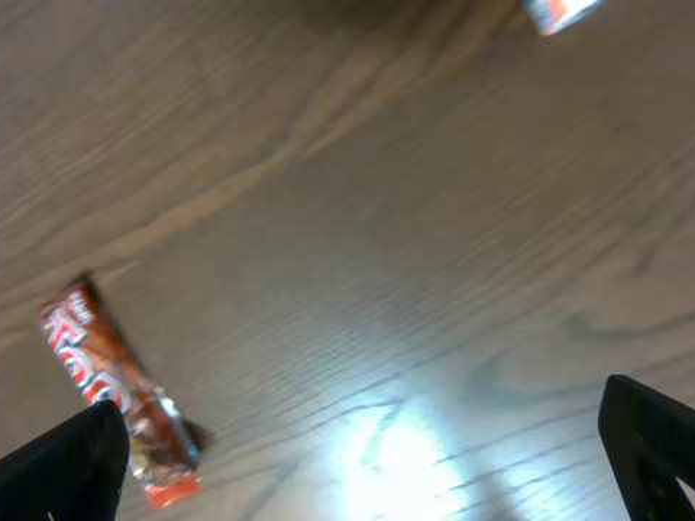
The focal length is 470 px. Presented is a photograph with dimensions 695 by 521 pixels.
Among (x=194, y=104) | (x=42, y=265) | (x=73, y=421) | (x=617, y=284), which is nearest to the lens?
(x=73, y=421)

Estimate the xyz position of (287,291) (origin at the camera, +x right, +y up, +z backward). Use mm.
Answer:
(-42, -22, -330)

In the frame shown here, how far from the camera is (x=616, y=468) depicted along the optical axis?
0.301ft

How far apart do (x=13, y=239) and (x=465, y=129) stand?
34.0cm

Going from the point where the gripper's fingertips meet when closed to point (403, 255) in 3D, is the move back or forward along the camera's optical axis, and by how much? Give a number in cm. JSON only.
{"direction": "forward", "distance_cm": 22.3}

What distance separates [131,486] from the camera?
0.356m

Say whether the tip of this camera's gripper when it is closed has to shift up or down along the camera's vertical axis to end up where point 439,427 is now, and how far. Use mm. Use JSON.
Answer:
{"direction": "down", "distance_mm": 81}

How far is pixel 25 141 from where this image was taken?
34.5 centimetres

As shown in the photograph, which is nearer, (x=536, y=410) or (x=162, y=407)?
(x=536, y=410)

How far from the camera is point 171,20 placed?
1.065 ft

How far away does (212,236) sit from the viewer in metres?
0.333

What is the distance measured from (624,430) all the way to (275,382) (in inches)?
10.80

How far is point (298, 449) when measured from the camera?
33.8cm

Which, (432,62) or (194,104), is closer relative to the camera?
(432,62)

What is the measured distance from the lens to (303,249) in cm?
32.6

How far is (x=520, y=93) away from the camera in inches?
11.84

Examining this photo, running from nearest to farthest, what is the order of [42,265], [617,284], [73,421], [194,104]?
[73,421] < [617,284] < [194,104] < [42,265]

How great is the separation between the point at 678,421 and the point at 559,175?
10.05 inches

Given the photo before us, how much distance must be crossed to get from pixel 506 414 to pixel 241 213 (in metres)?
0.229

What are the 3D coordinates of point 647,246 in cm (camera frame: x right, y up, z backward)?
(19.3, 0.9, -29.9)

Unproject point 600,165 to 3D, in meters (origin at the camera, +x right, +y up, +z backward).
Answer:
(0.162, 0.061, -0.298)

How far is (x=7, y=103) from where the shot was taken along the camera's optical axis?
344 millimetres

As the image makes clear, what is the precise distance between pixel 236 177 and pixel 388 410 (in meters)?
0.194

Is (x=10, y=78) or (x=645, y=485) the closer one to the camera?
(x=645, y=485)

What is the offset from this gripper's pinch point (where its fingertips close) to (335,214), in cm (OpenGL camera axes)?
(-0.8, 6.6, -22.7)

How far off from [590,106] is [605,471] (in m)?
0.241

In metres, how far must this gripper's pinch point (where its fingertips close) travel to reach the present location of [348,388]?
0.241
